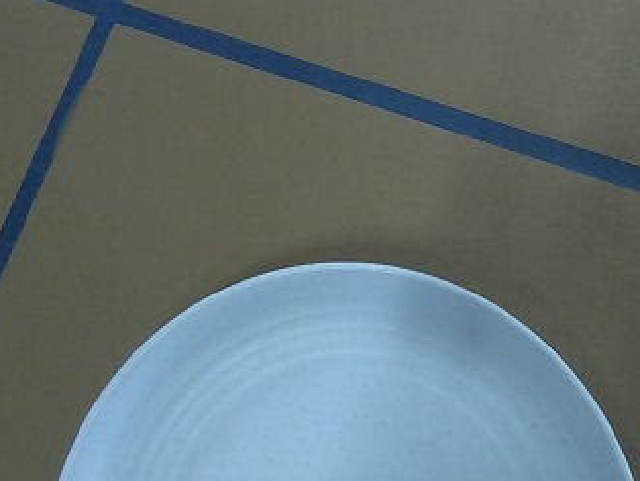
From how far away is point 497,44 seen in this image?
0.387 metres

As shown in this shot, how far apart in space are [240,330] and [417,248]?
8.0cm

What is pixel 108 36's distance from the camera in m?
0.437

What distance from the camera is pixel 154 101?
1.390 ft

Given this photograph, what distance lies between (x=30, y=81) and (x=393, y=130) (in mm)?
175

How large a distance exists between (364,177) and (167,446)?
0.138 m

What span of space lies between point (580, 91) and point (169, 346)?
0.199 metres

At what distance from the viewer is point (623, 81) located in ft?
1.212

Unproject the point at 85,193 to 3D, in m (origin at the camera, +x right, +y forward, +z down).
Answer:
(-0.104, 0.423, -0.021)

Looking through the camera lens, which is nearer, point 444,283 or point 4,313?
point 444,283

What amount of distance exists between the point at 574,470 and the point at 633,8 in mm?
193

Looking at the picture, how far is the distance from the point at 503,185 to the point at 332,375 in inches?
4.17

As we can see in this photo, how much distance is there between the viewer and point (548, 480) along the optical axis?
0.339 m

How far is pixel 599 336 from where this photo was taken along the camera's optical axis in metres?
0.352

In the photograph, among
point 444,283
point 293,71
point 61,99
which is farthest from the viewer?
point 61,99

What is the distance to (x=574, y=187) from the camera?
1.201ft

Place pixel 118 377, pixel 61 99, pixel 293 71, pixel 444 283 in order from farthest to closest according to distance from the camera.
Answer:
1. pixel 61 99
2. pixel 293 71
3. pixel 118 377
4. pixel 444 283

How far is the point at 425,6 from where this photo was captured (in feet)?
1.309

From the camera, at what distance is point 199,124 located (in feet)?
1.363

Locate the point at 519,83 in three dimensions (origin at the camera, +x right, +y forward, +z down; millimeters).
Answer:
(84, 381, -67)

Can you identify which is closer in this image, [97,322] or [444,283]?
[444,283]

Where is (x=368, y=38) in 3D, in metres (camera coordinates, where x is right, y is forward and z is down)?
(0.021, 0.403, -0.089)

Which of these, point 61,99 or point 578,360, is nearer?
point 578,360
